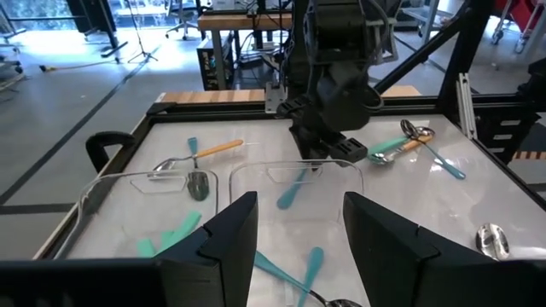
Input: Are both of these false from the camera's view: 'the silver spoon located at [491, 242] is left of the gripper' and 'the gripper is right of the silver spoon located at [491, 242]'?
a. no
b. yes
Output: b
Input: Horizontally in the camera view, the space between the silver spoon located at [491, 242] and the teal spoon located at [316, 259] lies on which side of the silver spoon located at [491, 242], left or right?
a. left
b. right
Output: a
